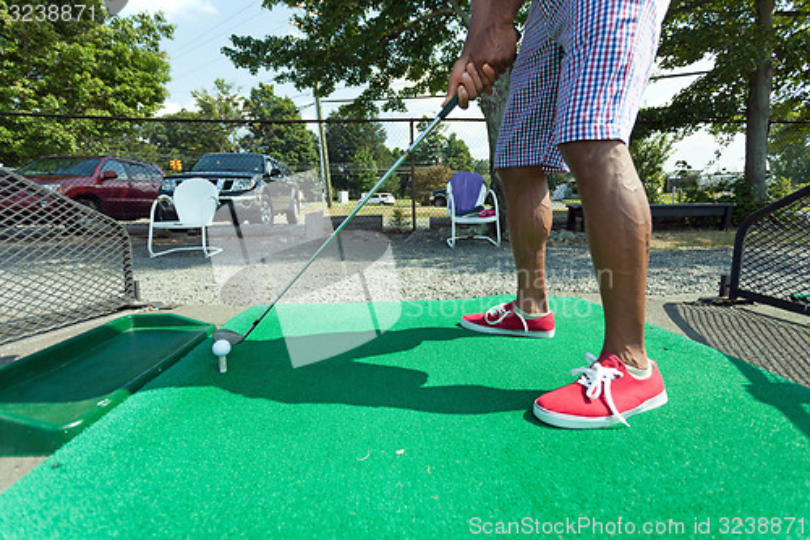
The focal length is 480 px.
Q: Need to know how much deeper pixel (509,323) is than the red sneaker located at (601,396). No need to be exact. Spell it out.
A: four hundred thirty-six millimetres
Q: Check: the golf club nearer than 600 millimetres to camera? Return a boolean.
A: false
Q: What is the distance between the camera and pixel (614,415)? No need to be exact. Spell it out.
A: eight hundred forty-three millimetres
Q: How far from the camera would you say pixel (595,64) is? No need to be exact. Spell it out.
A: eight hundred sixty-eight millimetres
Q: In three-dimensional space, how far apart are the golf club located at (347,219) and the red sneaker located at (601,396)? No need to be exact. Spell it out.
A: six hundred ninety millimetres
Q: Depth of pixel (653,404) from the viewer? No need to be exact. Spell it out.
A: eight hundred ninety-two millimetres
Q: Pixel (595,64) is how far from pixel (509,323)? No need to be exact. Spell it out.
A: six hundred seventy-seven millimetres
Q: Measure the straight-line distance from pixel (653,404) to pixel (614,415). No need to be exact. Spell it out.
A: one hundred six millimetres
